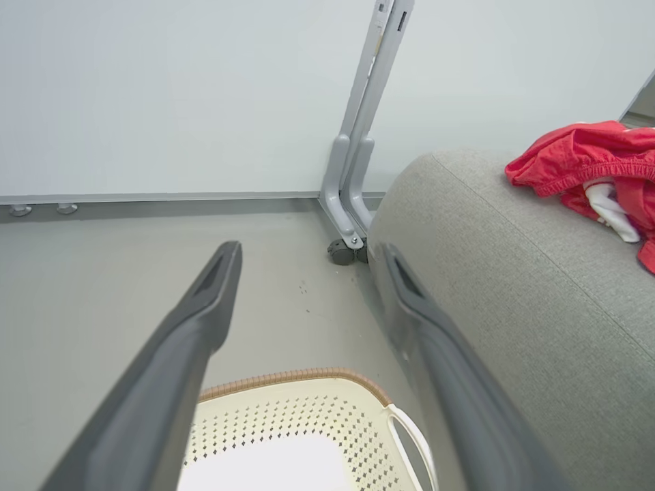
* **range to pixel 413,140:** 86.9 cm
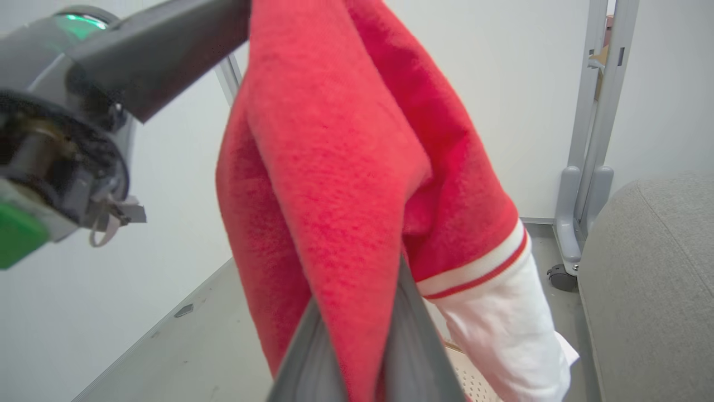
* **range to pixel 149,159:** 67.2 cm
